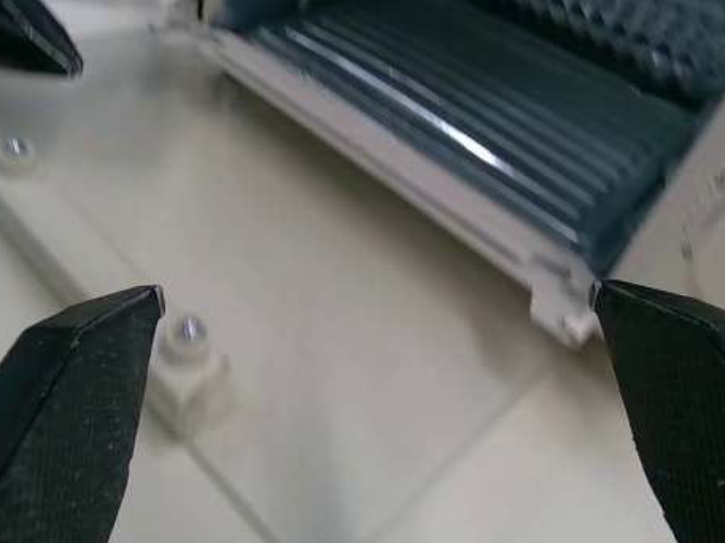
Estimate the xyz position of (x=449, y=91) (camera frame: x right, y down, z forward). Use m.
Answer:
(0.048, -0.100, 0.345)

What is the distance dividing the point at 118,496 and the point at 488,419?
6.74 inches

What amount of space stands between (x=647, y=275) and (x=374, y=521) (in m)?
0.13

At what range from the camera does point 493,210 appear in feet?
0.87

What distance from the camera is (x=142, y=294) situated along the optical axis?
97 millimetres

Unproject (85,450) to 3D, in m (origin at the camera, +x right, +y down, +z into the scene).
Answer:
(-0.032, 0.021, 0.073)

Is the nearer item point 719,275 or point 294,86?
point 719,275

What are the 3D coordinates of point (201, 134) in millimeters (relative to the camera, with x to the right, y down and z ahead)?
(-89, -76, 341)

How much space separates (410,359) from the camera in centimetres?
24.9

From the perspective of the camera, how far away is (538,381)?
252 mm

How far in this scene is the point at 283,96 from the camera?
0.30 metres

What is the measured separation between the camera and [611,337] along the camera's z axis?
0.10m

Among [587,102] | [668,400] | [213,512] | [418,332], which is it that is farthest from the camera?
[587,102]

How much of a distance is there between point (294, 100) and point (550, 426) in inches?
7.12

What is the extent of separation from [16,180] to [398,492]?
0.19m

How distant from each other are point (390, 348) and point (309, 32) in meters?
0.20

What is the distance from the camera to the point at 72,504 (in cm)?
6.9

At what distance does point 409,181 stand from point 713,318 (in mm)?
197

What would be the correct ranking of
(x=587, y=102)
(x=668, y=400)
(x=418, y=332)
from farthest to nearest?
(x=587, y=102)
(x=418, y=332)
(x=668, y=400)

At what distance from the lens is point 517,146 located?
313 millimetres

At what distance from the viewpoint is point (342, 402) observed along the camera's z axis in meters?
0.23

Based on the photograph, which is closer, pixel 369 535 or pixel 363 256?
pixel 369 535

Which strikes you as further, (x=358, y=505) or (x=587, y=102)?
(x=587, y=102)
